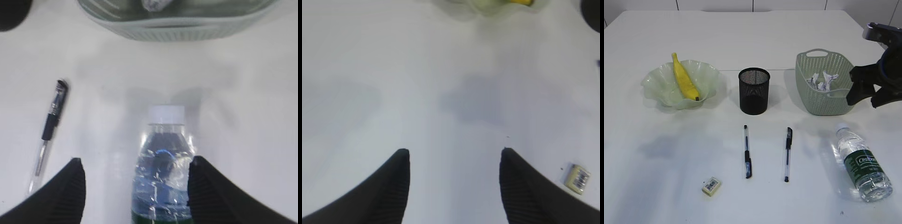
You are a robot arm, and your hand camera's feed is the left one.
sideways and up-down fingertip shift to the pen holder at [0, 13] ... Left 13.8 centimetres, then up 5.9 centimetres.
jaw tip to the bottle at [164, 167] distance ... 9.3 centimetres.
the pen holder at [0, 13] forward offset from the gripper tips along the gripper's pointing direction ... 18.8 centimetres.
